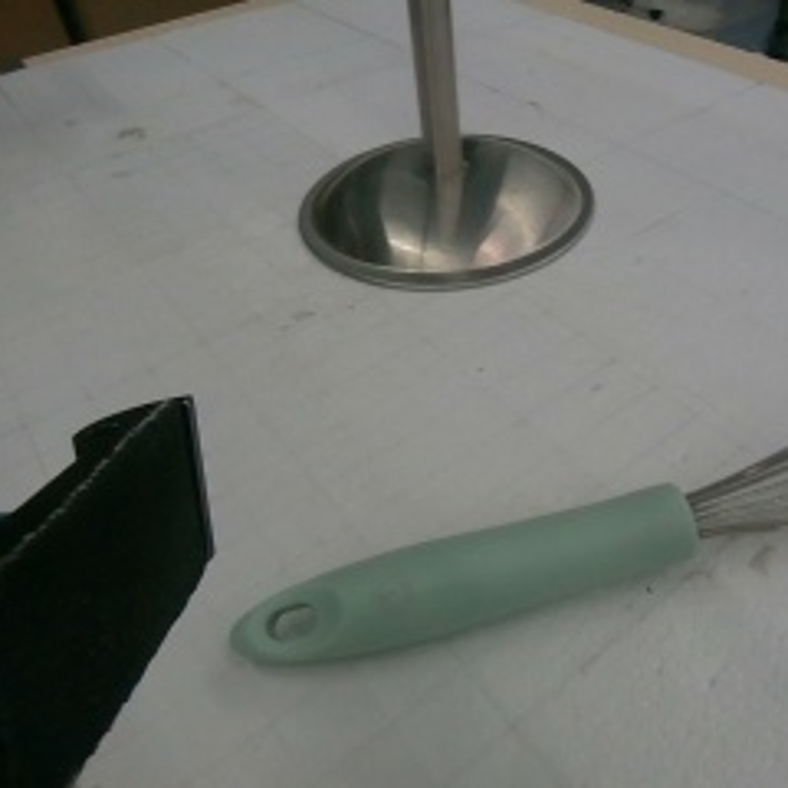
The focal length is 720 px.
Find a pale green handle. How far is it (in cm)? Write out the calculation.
Location: (448, 582)
Edges: (235, 645), (690, 515)
Span in the image = sqrt((690 - 235)^2 + (645 - 515)^2) = 473 px
Actual span: about 12.4 cm
Distance = focal length * actual span / span in the image = 720 * 12.4 / 473 = 18.9 cm
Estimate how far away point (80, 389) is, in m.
0.274
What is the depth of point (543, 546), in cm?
19.0
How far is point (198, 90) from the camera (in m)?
0.491
